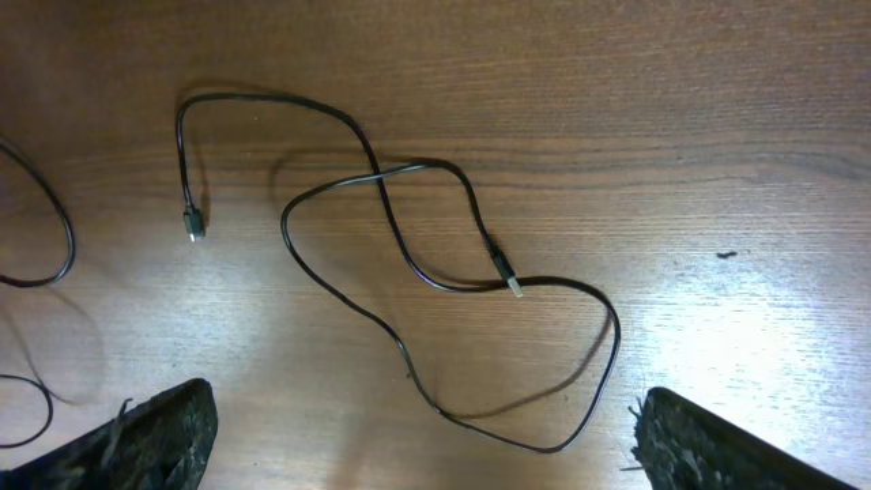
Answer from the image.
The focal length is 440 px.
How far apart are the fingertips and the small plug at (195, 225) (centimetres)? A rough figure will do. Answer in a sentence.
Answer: It's 27 cm.
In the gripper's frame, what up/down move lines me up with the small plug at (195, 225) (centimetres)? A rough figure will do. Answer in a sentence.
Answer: The gripper should go 4 cm down.
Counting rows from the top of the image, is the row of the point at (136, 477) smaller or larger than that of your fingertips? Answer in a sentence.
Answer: The row number is larger for the point at (136, 477).
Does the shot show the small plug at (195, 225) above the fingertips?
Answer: Yes.
